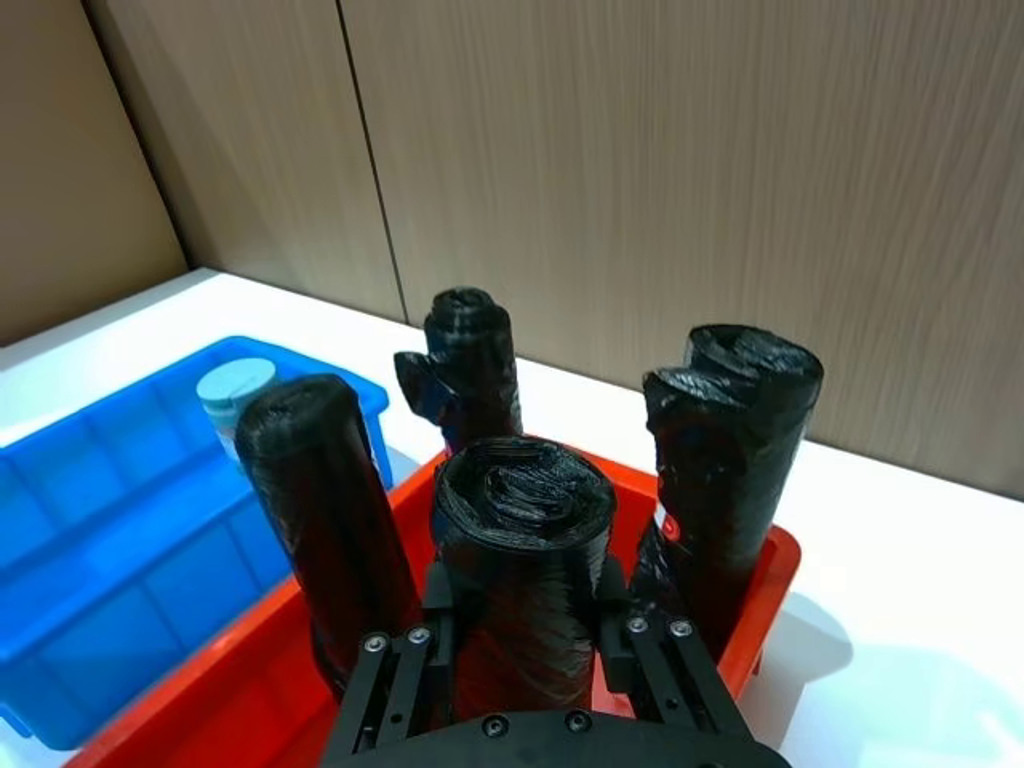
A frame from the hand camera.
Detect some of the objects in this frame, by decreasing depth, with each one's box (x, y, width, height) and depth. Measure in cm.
blue plastic bin: [0, 338, 392, 411], 40.4 cm
red plastic bin: [69, 456, 731, 312], 26.0 cm

